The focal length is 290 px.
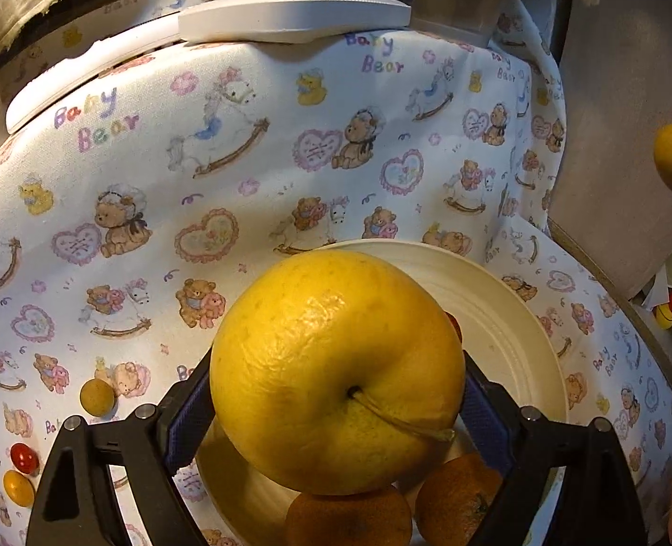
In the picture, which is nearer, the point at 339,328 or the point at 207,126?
the point at 339,328

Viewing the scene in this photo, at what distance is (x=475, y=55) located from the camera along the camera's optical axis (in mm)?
143

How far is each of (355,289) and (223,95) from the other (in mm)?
93

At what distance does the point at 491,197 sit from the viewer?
0.21m

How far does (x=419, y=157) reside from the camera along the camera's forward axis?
18.5 cm

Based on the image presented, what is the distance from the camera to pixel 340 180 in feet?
0.55

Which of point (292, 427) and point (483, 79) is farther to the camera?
point (483, 79)

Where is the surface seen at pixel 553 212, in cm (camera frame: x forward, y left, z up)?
(26.0, -25.1, 6.9)

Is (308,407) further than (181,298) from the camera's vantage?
No

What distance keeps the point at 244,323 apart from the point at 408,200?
162mm

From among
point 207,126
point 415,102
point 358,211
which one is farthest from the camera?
point 358,211

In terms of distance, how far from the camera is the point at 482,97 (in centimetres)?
16.9

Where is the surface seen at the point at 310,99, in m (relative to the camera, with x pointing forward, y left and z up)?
(0.118, 0.012, 0.081)

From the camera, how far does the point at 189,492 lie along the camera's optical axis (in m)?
0.10

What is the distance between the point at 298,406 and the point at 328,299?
30mm

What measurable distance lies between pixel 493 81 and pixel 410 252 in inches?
6.13

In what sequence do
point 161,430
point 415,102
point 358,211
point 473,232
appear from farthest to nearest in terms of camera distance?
point 473,232 > point 358,211 > point 415,102 > point 161,430

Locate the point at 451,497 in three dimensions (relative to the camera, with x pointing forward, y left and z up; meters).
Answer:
(0.082, -0.045, -0.088)

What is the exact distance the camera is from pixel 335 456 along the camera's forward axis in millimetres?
72

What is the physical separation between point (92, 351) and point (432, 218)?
265 millimetres

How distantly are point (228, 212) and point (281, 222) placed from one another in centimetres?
3.4

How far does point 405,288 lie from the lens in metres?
0.09

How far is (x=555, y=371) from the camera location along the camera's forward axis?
0.13m
